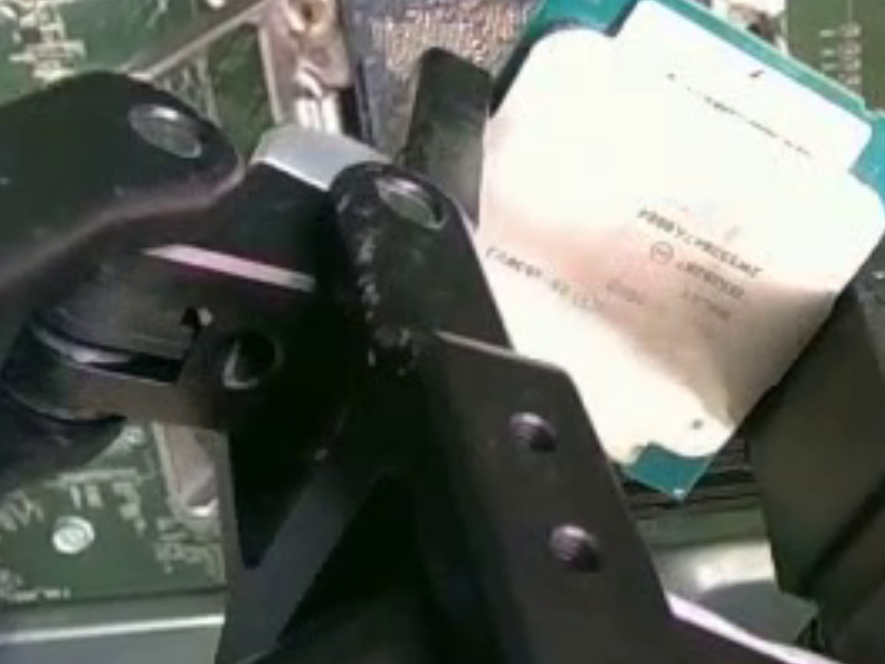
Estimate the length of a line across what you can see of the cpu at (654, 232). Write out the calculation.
Actual span: about 4.4 cm
Edges: (484, 130), (817, 331)
Apparent span = sqrt((817 - 484)^2 + (331 - 130)^2) = 389 px
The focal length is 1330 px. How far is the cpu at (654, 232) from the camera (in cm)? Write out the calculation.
Depth = focal length * actual span / apparent span = 1330 * 4.4 / 389 = 15.0 cm
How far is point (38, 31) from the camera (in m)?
0.220
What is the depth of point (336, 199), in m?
0.115
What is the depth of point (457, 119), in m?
0.139
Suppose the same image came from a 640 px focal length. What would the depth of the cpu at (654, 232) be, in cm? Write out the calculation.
Depth = focal length * actual span / apparent span = 640 * 4.4 / 389 = 7.2 cm
